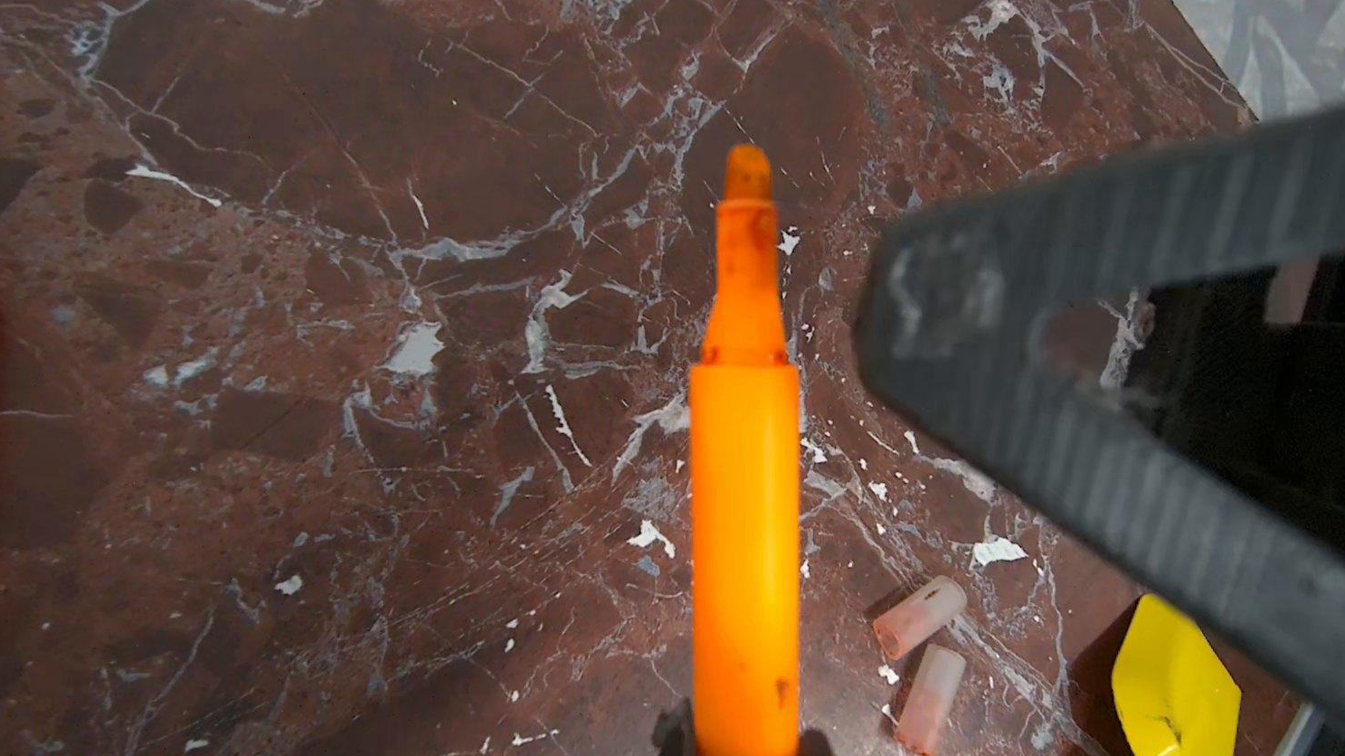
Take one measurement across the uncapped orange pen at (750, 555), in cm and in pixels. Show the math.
Physical span ~ 1.4 cm
Edges: (692, 555), (800, 555)
Span in pixels = 800 - 692 = 108 px
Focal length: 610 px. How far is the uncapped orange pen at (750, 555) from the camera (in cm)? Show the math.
Depth = focal length * physical span / span in pixels = 610 * 1.4 / 108 = 7.9 cm
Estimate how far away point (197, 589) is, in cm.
17.5
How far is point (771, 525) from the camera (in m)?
0.079
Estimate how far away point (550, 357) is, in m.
0.227
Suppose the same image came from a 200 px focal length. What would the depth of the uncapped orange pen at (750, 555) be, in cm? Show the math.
Depth = focal length * physical span / span in pixels = 200 * 1.4 / 108 = 2.6 cm
